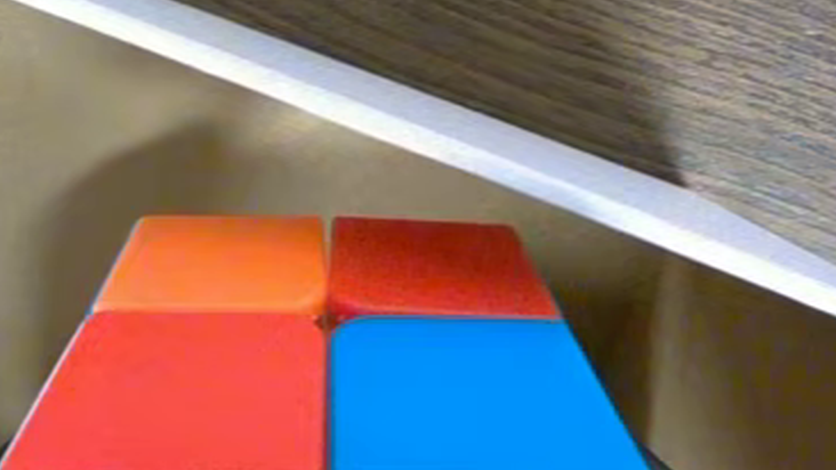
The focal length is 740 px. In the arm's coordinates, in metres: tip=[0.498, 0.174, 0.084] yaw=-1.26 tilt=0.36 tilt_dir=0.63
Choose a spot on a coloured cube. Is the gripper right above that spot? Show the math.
Coloured cube: at (202, 263)
Going straight down, the gripper lands at: (368, 249)
Error right in the image ~ -0.014 m
Error up in the image ~ 0.019 m
Image right, in the arm's axes = (cos(yaw), sin(yaw)) = (cos(-1.26), sin(-1.26)) = (0.306, -0.952)
Image up, in the arm's axes = (-sin(yaw), cos(yaw)) = (0.952, 0.306)
Move = error right * image right + error up * image up = -0.014 * (0.306, -0.952) + 0.019 * (0.952, 0.306) = (0.014, 0.019) m
Goal = tip + move = (0.498, 0.174) + (0.014, 0.019) = (0.512, 0.193) m
Length of the move = sqrt(0.014**2 + 0.019**2) = 0.024 m
Lined up (within 0.02 m)? 0.024 >= 0.02, so no
